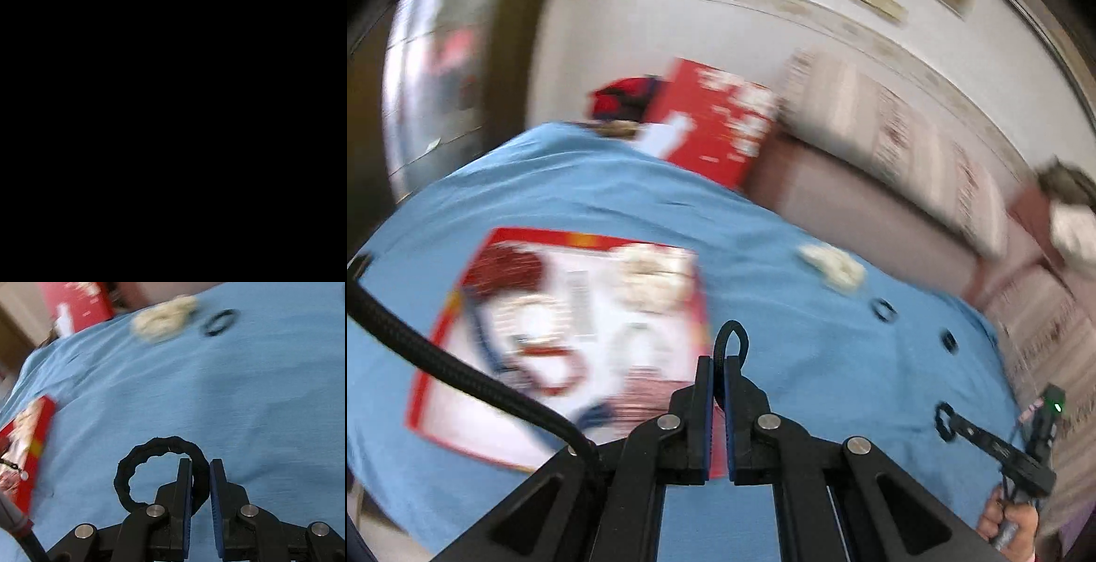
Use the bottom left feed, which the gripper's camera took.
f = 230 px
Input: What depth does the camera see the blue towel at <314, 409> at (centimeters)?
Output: about 17.0 centimeters
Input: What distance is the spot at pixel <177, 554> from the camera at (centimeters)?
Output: about 6.8 centimeters
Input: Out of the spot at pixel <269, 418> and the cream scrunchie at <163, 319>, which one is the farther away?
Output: the cream scrunchie at <163, 319>
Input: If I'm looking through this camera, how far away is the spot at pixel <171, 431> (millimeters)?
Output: about 239 millimeters
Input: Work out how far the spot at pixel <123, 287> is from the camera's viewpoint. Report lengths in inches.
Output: about 21.2 inches
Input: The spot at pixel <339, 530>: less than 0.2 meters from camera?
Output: yep
